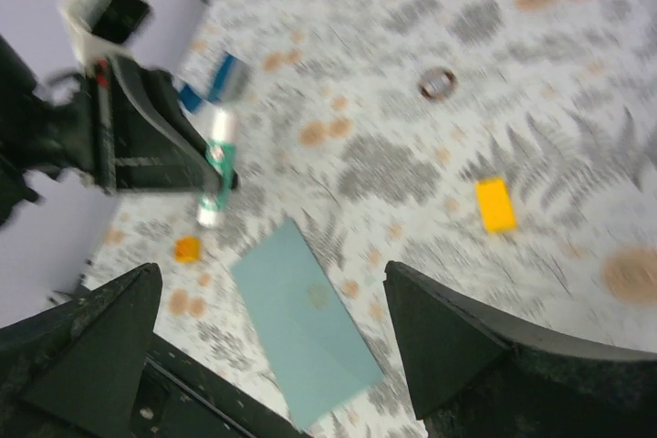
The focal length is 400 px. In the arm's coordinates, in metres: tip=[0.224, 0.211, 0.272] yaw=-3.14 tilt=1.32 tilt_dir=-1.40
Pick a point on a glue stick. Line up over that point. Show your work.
Glue stick: at (220, 152)
Where the gripper would land: (442, 340)
Error right in the image ≈ -0.079 m
Error up in the image ≈ 0.110 m
Image right, in the arm's axes = (cos(yaw), sin(yaw)) = (cos(-3.14), sin(-3.14)) = (-1.000, -0.002)
Image up, in the arm's axes = (-sin(yaw), cos(yaw)) = (0.002, -1.000)
Move = error right × image right + error up × image up = -0.079 × (-1.000, -0.002) + 0.110 × (0.002, -1.000) = (0.079, -0.110) m
Target = tip + move = (0.224, 0.211) + (0.079, -0.110) = (0.303, 0.101) m
Distance to move = √(0.079² + (-0.110)²) = 0.135 m
Already lined up (within 0.02 m)? 0.135 ≥ 0.02, so no
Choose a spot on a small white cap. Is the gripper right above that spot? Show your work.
Small white cap: at (225, 120)
Where the gripper would land: (442, 340)
Error right in the image ≈ -0.069 m
Error up in the image ≈ 0.128 m
Image right, in the arm's axes = (cos(yaw), sin(yaw)) = (cos(-3.14), sin(-3.14)) = (-1.000, -0.002)
Image up, in the arm's axes = (-sin(yaw), cos(yaw)) = (0.002, -1.000)
Move = error right × image right + error up × image up = -0.069 × (-1.000, -0.002) + 0.128 × (0.002, -1.000) = (0.069, -0.128) m
Target = tip + move = (0.224, 0.211) + (0.069, -0.128) = (0.293, 0.083) m
Distance to move = √(0.069² + (-0.128)²) = 0.145 m
Lined up (within 0.02 m)? 0.145 ≥ 0.02, so no
